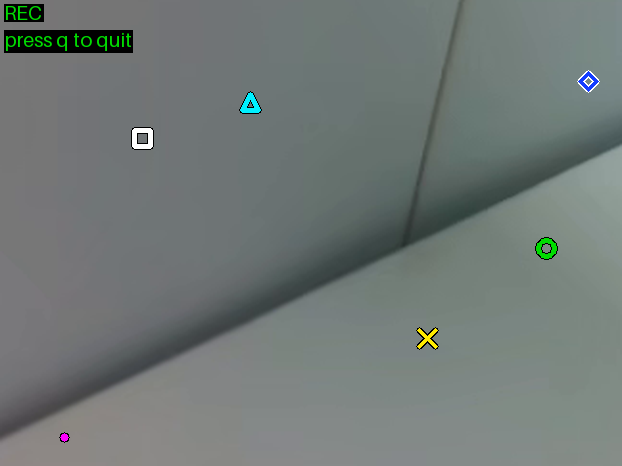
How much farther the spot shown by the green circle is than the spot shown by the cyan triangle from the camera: 12.3 centimetres.
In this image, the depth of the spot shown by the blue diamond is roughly 55.4 centimetres.
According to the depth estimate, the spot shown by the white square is 37.2 centimetres from the camera.
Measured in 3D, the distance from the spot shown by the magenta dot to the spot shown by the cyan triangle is 12.6 centimetres.
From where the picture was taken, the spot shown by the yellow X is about 46.0 centimetres away.
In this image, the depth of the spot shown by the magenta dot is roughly 40.0 centimetres.
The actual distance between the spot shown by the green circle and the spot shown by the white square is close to 21.8 centimetres.
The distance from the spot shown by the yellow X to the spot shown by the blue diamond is 17.2 centimetres.
